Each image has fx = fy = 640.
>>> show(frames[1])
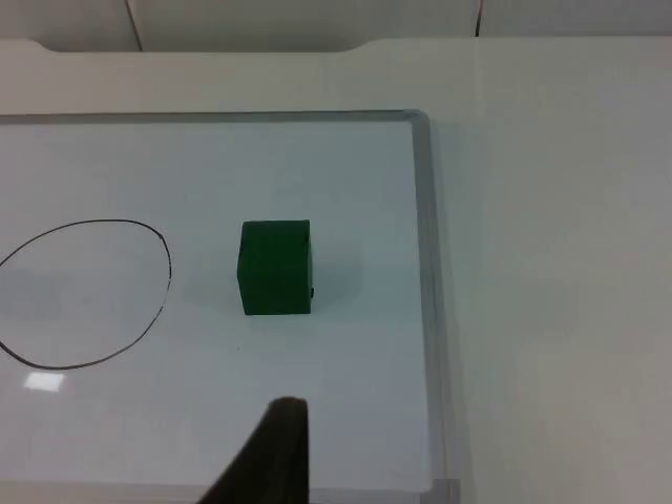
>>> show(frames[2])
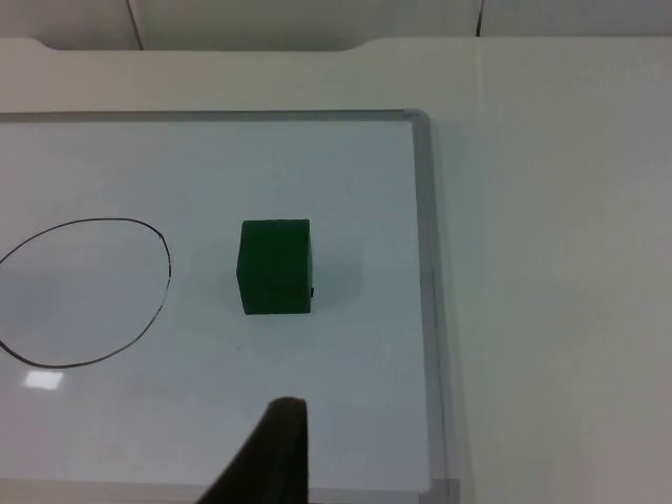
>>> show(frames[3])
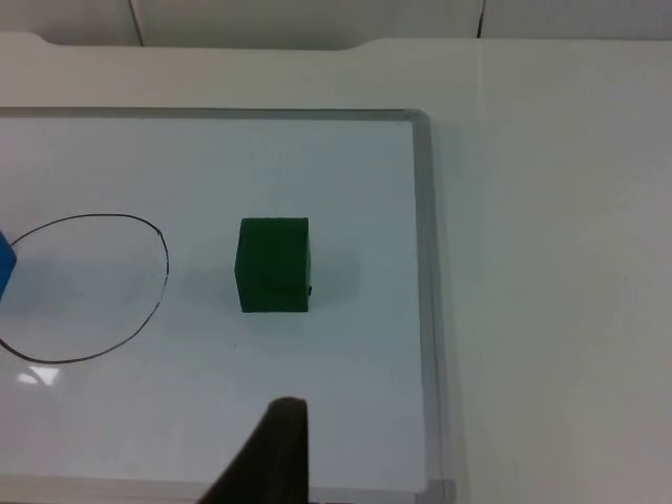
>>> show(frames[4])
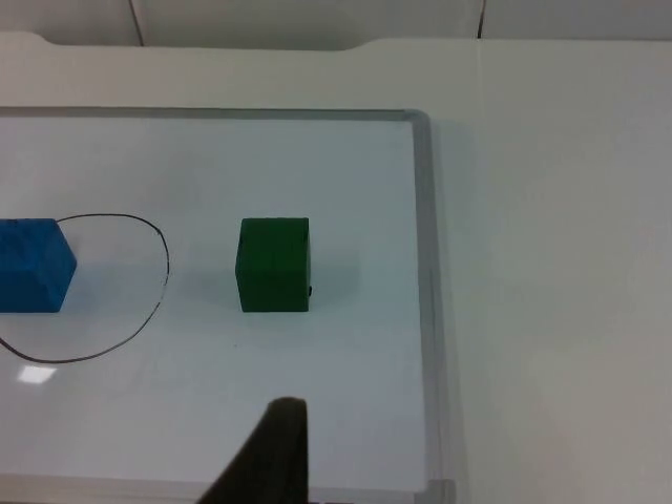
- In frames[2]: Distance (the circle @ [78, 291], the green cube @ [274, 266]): 16.8 cm
